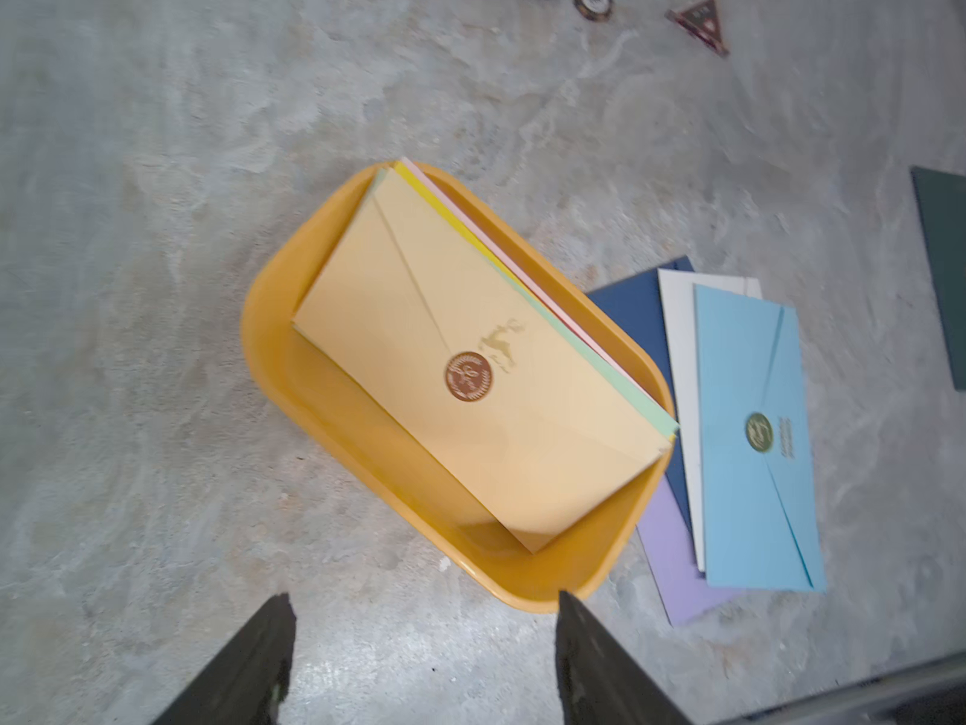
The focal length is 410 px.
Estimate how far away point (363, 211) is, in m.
0.236
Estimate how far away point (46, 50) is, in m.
0.275
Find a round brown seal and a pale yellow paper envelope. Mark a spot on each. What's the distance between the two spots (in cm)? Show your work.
Round brown seal: at (468, 368), depth ≈ 24.8 cm
Pale yellow paper envelope: at (407, 300), depth ≈ 24.4 cm
Gap across the image ≈ 5.3 cm
Depth gap = 24.8 − 24.4 = 0.4 cm
Straight-line distance = √(gap across the image² + depth gap²) = √(5.3² + 0.4²) = 5.3 cm
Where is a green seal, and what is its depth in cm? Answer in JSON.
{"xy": [758, 429], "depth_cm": 33.3}
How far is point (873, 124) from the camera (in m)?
0.419
